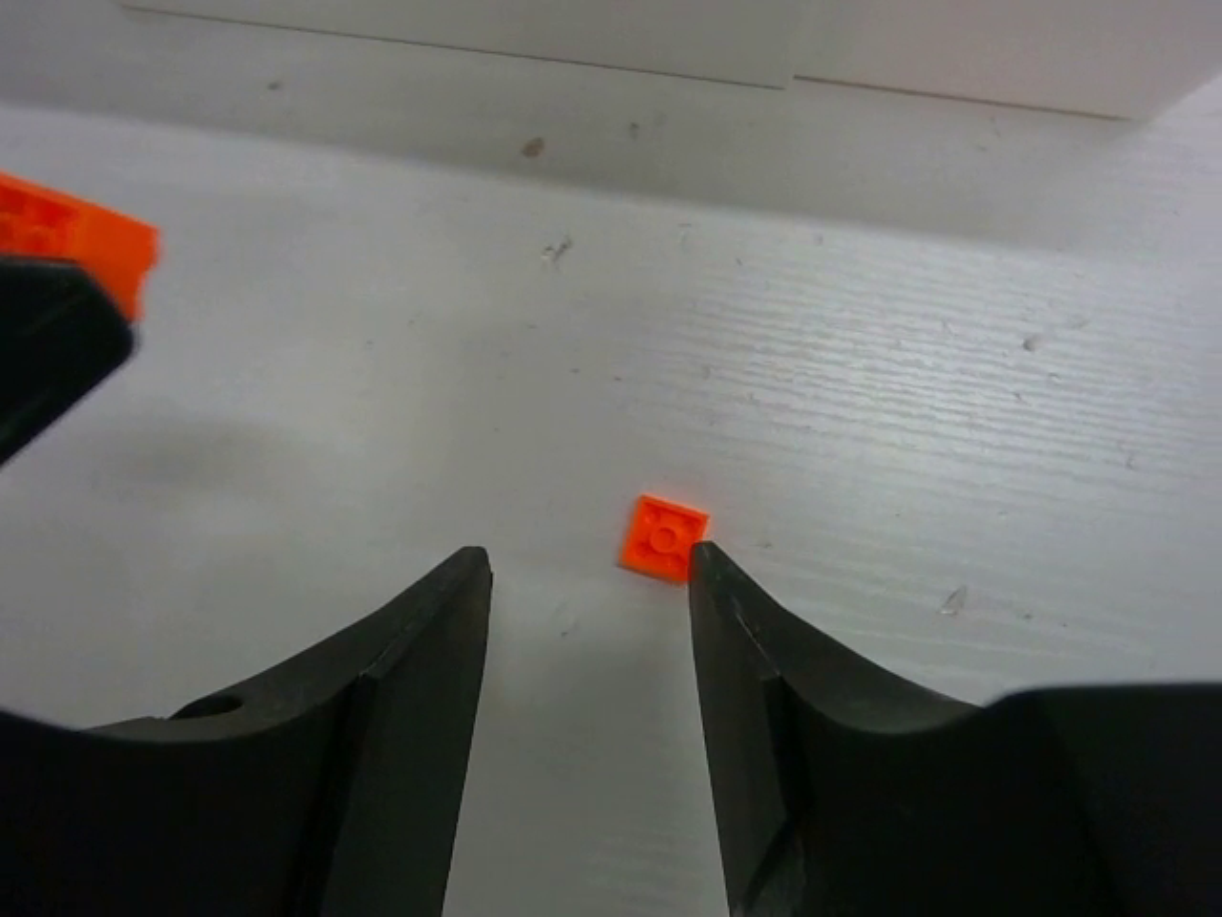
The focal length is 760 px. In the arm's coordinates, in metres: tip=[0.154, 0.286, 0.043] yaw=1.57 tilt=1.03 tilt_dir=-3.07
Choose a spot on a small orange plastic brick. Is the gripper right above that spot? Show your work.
Small orange plastic brick: pixel (663, 530)
Where the gripper would land: (604, 564)
Error right in the picture: about 0.013 m
Error up in the picture: about 0.007 m
Picture right, in the arm's axes = (cos(yaw), sin(yaw)) = (cos(1.57), sin(1.57)) = (0.001, 1.000)
Picture up, in the arm's axes = (-sin(yaw), cos(yaw)) = (-1.000, 0.001)
Move = error right * picture right + error up * picture up = 0.013 * (0.001, 1.000) + 0.007 * (-1.000, 0.001) = (-0.007, 0.013) m
New position = tip + move = (0.154, 0.286) + (-0.007, 0.013) = (0.147, 0.299) m
Length of the move = sqrt((-0.007)^2 + 0.013^2) = 0.015 m
Lined up (within 0.02 m)? 0.015 < 0.02, so yes
